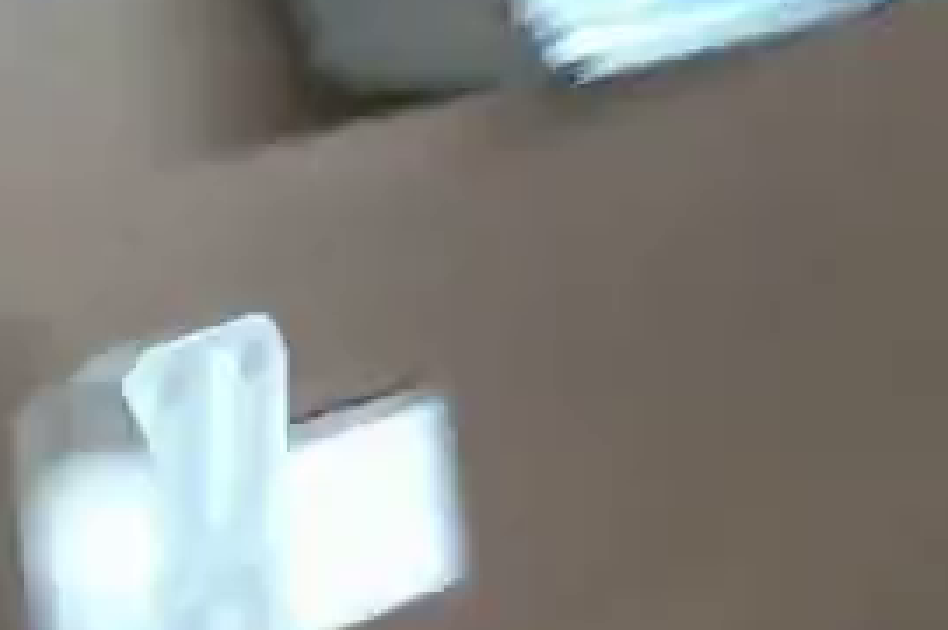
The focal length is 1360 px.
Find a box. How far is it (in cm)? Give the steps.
Location: (376, 516)
Endpoints: (376, 400), (376, 617)
Apparent size = 617 - 400 = 217 px
Actual size ~ 7.5 cm
Distance from the camera = focal length * actual size / apparent size = 1360 * 7.5 / 217 = 47.0 cm
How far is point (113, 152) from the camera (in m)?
0.415
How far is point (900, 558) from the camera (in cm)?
67.1
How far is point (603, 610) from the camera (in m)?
0.564
